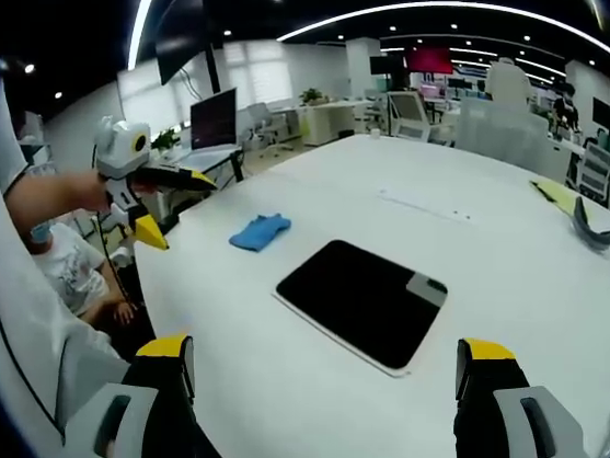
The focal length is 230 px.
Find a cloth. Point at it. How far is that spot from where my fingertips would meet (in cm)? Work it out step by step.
Where the fingertips would meet: pixel (333, 331), depth ≈ 12.8 cm
Cloth: pixel (260, 231), depth ≈ 47.8 cm
Forward = object depth − fingertip depth = 47.8 − 12.8 = 35.0 cm
Right of the fingertips ≈ -12.6 cm
Down from the fingertips ≈ -6.6 cm
Total distance = √(forward² + right² + down²) = √(35.0² + (-12.6)² + (-6.6)²) = 37.8 cm
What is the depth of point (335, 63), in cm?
505.0
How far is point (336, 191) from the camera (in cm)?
61.9
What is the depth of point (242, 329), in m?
0.301
